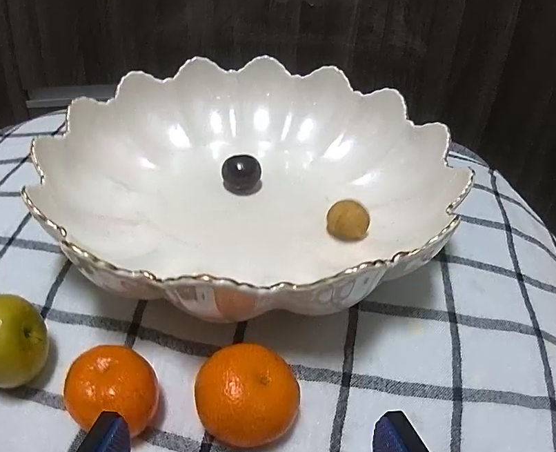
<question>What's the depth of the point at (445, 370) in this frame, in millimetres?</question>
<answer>211</answer>
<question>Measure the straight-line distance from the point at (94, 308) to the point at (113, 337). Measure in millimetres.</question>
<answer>26</answer>
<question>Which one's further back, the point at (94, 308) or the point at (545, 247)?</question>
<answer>point at (545, 247)</answer>
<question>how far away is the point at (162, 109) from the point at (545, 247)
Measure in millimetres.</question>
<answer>343</answer>
